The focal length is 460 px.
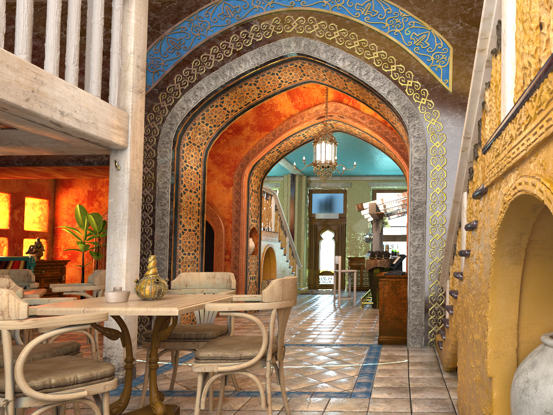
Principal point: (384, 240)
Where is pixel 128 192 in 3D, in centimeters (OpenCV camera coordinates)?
(-275, -50, 486)

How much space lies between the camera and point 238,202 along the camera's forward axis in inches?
401

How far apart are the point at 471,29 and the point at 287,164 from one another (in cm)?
965

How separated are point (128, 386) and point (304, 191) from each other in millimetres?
14648

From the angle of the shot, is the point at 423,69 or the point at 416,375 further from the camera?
the point at 423,69

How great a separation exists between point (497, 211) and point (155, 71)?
22.0 feet

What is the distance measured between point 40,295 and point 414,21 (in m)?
5.93

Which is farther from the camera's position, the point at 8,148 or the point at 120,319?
the point at 8,148

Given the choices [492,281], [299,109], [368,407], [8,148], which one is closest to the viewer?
[492,281]

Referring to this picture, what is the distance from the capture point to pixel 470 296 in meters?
3.32

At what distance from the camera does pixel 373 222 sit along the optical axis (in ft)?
41.3

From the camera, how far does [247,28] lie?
23.1ft

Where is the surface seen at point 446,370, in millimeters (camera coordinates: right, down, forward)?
(700, 1486, 5266)

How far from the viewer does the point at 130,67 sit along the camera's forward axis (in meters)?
4.90

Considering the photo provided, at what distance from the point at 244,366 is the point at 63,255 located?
9.51 meters

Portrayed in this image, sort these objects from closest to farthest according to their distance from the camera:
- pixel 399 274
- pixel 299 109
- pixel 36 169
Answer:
pixel 399 274, pixel 36 169, pixel 299 109

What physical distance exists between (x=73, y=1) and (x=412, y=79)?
13.9ft

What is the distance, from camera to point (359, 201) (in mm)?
17947

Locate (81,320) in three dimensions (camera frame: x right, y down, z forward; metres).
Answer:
(-1.71, 0.45, 2.58)

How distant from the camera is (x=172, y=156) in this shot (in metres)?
7.02

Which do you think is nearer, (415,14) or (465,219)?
(465,219)

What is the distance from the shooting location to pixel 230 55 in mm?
7047

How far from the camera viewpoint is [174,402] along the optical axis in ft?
13.8
